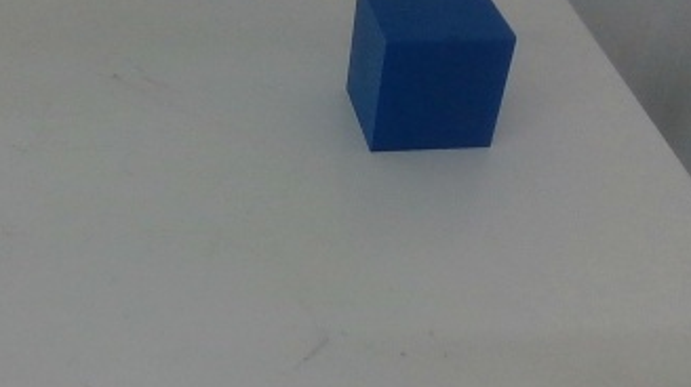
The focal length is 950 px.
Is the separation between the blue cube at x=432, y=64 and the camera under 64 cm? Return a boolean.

true

